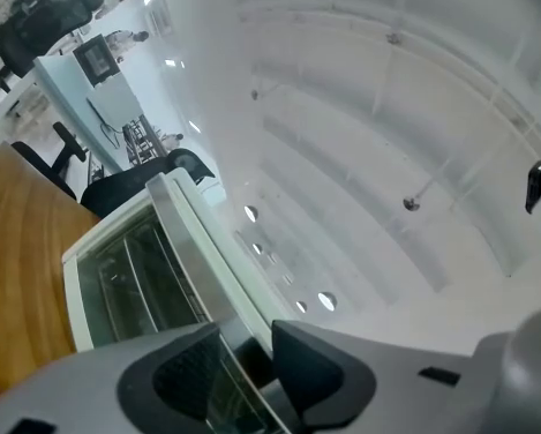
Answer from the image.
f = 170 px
Along the camera's viewing axis, the point at x=275, y=195 is 5.41 m out.
Between the point at x=320, y=173 and the point at x=305, y=216, the lens is nearest to the point at x=320, y=173.
The z-distance from the camera to the point at x=331, y=109 is 2.64 m.
Looking at the point at x=245, y=225 and the point at x=210, y=90, the one further back is the point at x=245, y=225.
